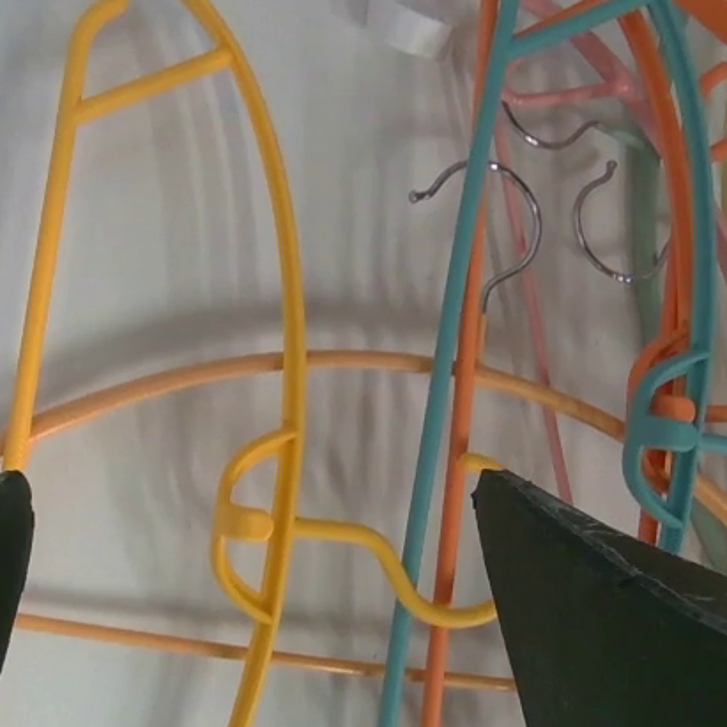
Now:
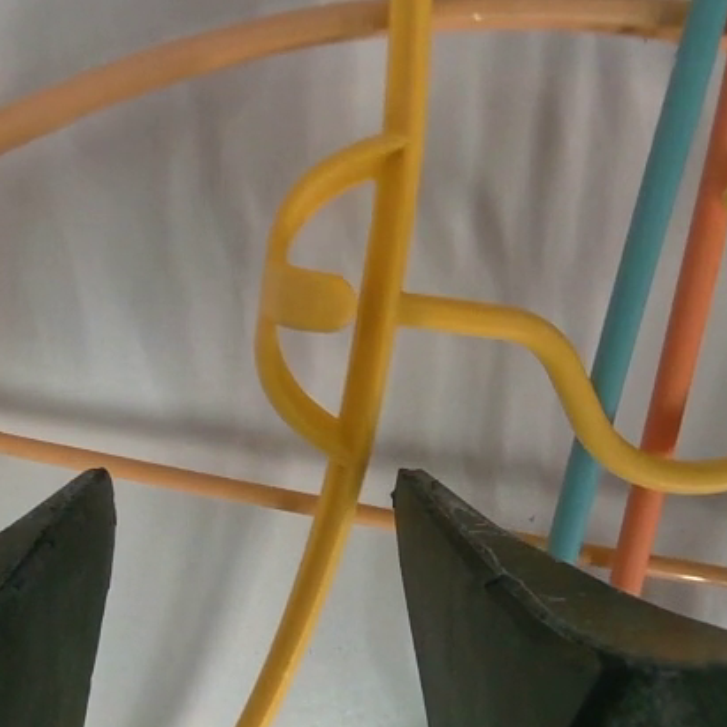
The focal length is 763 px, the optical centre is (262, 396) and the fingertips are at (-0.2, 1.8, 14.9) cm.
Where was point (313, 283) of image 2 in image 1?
[246, 514]
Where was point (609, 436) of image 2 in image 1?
[415, 596]
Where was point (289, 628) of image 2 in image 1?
out of view
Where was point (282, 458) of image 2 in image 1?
[217, 625]
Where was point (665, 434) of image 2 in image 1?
[445, 594]
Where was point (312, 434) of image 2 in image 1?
[245, 605]
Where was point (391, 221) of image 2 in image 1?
[289, 478]
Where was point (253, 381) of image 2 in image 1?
[205, 573]
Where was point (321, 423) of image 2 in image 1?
[250, 598]
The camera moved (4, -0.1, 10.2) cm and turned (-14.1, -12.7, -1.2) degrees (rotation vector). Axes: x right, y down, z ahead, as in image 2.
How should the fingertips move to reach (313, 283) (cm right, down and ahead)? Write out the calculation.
In image 1: (246, 514)
Lens distortion: small
Corrected for the turn = (246, 514) rotated by (14.1, 12.7, 1.2) degrees = (417, 326)
Shift in x = 417 - 313 = 104 px
Pixels from centre = 417 - 262 = 155 px
Depth = (focal length * move right - pixels from centre * move ahead) / shift = (763 * 4 - 155 * 10.2) / 104 = (3052 - 1581) / 104 = 1471 / 104 = 14.1 cm
Right of the camera = (x - centre x) * depth / focal length = (313 - 262) * 14.1 / 763 = 0.9 cm
Down from the camera = (y - centre y) * depth / focal length = (283 - 396) * 14.1 / 763 = -2.1 cm
From the fingertips = (right, down, depth) - fingertips = (0.9, -2.1, 14.1) - (-0.2, 1.8, 14.9) = (1.1, -3.9, -0.8) cm
Would closing now pinch that exact spot? no
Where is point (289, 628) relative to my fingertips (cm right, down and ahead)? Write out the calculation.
In image 1: out of view, so can't triangulate
Depth by eye: about 16.4 cm
Right of the camera = (x - centre x) * depth / focal length = (289 - 262) * 16.4 / 763 = 0.6 cm
Down from the camera = (y - centre y) * depth / focal length = (628 - 396) * 16.4 / 763 = 5.0 cm
From the fingertips = (right, down, depth) - fingertips = (0.6, 5.0, 16.4) - (-0.2, 1.8, 14.9) = (0.8, 3.2, 1.5) cm
Would closing now pinch that exact spot? no
